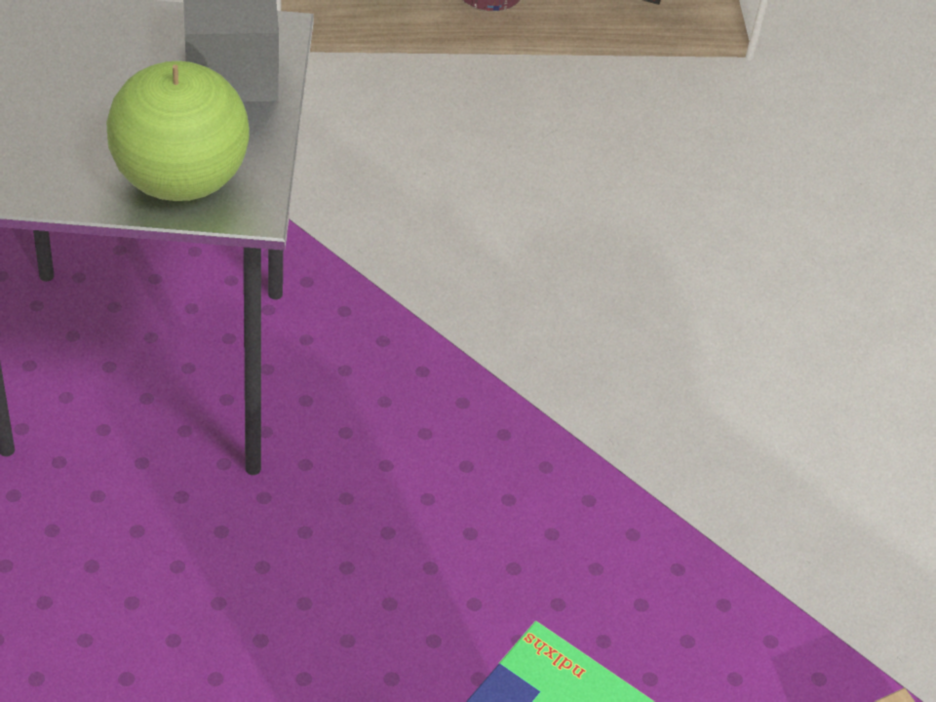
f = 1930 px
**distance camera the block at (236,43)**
The depth of the block at (236,43) is 93 cm.

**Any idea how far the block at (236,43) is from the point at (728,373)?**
The actual distance between the block at (236,43) and the point at (728,373) is close to 118 cm.

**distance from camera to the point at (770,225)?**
The estimated depth of the point at (770,225) from the camera is 218 cm.

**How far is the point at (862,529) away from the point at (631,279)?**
The Euclidean distance from the point at (862,529) to the point at (631,279) measures 38 cm.

